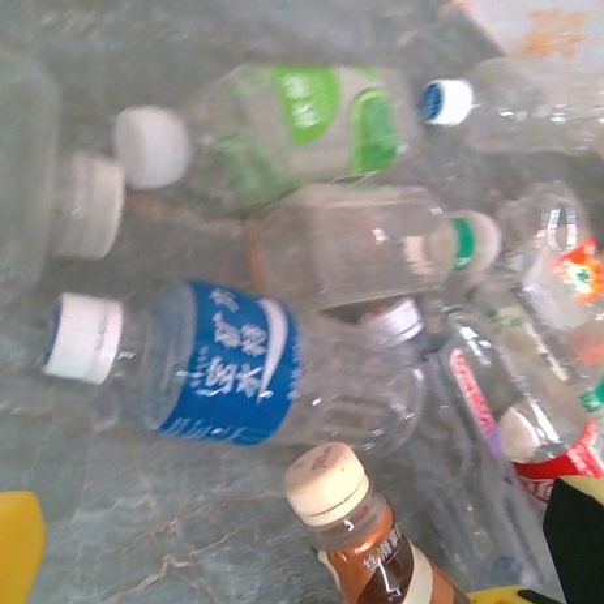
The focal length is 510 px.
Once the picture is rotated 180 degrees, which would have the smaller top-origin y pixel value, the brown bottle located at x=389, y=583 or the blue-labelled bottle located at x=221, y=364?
the brown bottle
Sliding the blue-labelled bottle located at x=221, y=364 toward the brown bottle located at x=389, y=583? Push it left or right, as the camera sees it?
right
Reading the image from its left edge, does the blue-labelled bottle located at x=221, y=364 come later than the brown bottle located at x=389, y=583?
no
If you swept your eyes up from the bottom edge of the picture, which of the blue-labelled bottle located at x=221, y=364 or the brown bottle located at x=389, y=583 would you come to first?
the brown bottle
